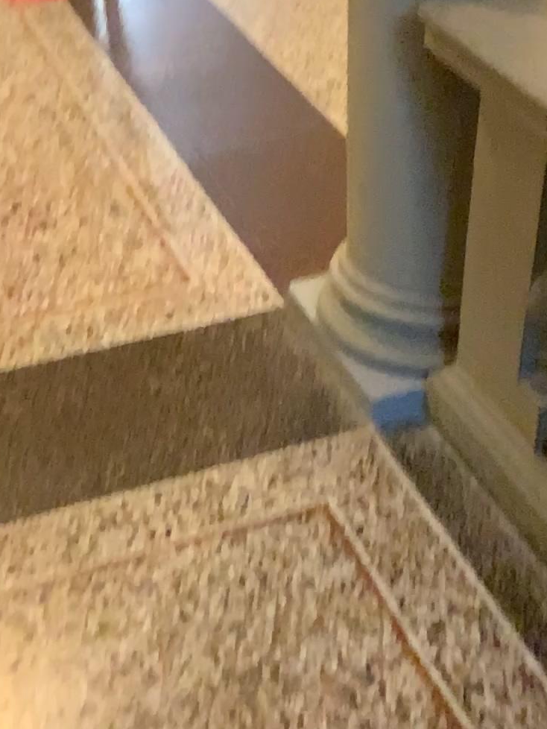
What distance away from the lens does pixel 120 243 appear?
3292 millimetres

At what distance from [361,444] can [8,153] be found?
1806 mm

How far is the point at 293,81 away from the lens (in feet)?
13.4

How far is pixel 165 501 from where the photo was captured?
7.95 ft

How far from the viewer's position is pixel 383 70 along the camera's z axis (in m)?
2.30

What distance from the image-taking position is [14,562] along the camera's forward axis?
2299 mm

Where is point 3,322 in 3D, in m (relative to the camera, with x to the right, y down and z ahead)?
(-0.66, -0.10, 2.98)

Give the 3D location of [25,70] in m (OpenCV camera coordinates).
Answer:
(-0.88, -1.05, 4.43)

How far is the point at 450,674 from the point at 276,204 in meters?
1.77

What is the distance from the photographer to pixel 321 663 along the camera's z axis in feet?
6.77

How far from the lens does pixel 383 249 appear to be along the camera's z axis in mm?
2538

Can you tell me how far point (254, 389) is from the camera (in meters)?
2.72

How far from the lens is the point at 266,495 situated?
95.4 inches

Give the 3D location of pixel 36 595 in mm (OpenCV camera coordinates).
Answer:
(-441, 432, 2230)
